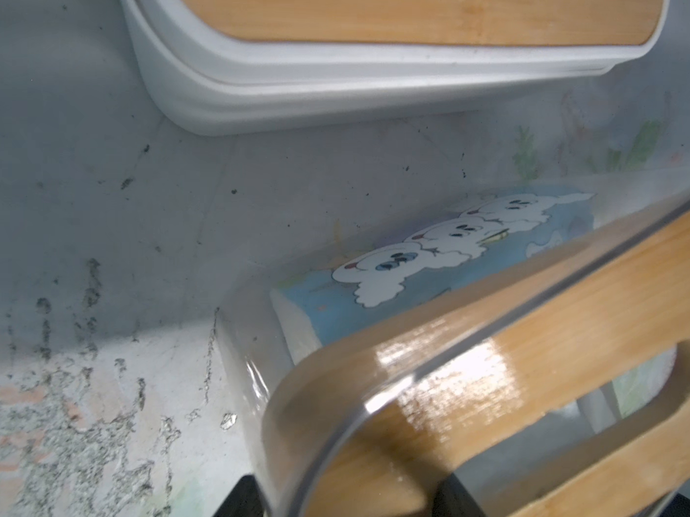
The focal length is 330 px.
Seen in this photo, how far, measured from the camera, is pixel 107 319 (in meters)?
0.122

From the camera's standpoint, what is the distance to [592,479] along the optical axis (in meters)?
0.094

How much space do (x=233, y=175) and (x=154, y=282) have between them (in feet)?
0.163

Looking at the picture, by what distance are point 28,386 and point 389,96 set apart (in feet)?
0.503

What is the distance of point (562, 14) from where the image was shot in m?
0.104

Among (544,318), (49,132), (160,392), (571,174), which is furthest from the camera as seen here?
(571,174)

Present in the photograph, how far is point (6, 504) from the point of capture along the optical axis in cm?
11.5

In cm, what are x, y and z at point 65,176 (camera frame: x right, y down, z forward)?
(-9.2, -2.5, 11.2)

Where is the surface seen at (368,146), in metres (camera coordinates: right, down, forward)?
(0.011, -0.048, 0.160)

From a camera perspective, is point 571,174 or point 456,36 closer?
point 456,36

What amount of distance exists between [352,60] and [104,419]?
148mm

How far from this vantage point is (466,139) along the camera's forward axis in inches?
7.35

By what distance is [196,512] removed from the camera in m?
0.147

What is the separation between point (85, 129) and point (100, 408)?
0.096 metres

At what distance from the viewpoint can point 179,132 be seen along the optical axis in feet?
0.410

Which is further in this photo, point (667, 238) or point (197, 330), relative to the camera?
point (197, 330)

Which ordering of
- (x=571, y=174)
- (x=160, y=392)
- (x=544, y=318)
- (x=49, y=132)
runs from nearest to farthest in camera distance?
(x=544, y=318) → (x=49, y=132) → (x=160, y=392) → (x=571, y=174)

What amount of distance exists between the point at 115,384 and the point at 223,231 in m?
0.070

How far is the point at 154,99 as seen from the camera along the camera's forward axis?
0.117 m

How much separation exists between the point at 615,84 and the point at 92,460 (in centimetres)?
36.5

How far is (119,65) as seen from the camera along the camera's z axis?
0.115 metres

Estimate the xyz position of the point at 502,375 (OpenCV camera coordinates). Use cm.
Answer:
(3.5, 2.5, 7.1)

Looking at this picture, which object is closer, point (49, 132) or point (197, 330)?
point (49, 132)
